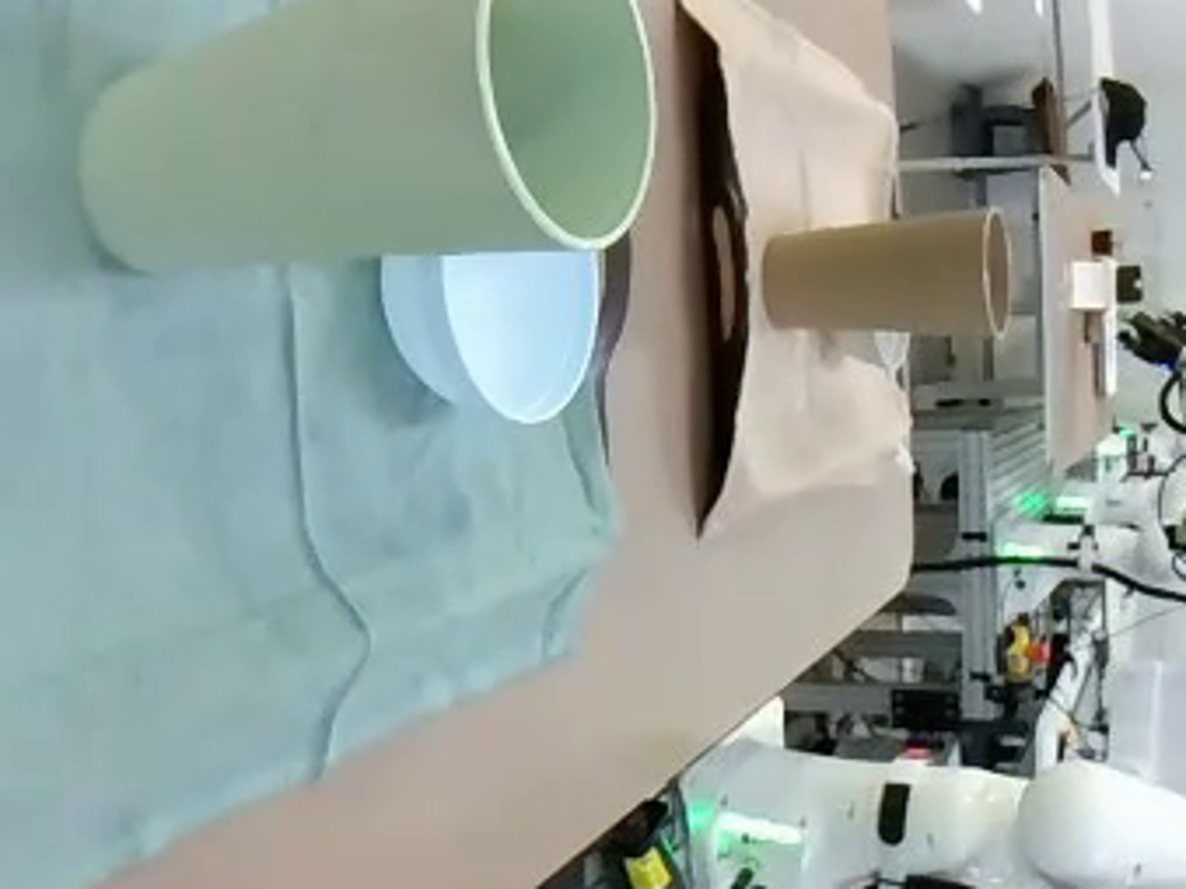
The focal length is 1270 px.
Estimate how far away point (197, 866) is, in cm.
39.3
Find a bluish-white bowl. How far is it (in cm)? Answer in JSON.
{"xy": [491, 323], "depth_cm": 45.7}
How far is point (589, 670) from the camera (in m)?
0.655
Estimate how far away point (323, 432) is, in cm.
43.9
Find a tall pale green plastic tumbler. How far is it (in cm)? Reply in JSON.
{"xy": [453, 103], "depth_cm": 26.0}
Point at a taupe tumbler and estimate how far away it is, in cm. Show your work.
Position in the image: (918, 271)
Opposite edges: (886, 222), (886, 330)
Size in the image = 330 - 222 = 108 px
True size ≈ 7.3 cm
Depth = focal length * true size / size in the image = 1270 * 7.3 / 108 = 85.8 cm
